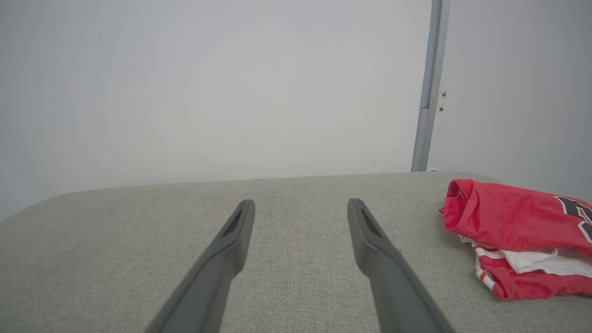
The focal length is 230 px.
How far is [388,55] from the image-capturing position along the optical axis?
0.528 metres

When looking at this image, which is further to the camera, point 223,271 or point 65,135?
point 65,135

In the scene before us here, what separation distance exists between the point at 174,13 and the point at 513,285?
735 millimetres

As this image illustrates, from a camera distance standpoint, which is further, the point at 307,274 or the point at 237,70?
the point at 237,70

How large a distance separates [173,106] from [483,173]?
34.87 inches

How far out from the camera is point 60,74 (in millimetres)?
574

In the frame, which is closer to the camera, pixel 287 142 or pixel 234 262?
pixel 234 262

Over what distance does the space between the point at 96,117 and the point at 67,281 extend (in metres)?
0.522

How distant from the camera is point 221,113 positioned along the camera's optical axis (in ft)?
1.980

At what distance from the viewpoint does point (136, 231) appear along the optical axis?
0.350 m

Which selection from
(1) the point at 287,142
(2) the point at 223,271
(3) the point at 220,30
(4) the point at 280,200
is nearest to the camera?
(2) the point at 223,271

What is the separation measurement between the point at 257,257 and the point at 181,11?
22.01 inches

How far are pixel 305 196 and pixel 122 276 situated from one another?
27.2 centimetres

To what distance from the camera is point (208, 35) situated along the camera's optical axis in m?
0.527

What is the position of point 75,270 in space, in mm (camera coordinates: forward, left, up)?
(290, 293, -139)

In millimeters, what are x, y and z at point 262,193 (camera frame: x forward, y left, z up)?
(418, 62, -51)

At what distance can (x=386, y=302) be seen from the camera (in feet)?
0.217

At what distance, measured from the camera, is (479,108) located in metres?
0.586

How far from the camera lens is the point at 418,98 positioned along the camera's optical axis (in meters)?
0.566

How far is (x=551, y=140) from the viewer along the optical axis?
23.78 inches

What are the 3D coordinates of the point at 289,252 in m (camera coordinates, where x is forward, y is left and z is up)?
(0.281, 0.008, -0.106)

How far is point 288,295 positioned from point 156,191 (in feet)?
1.273

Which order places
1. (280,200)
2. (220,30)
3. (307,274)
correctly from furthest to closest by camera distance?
1. (220,30)
2. (280,200)
3. (307,274)
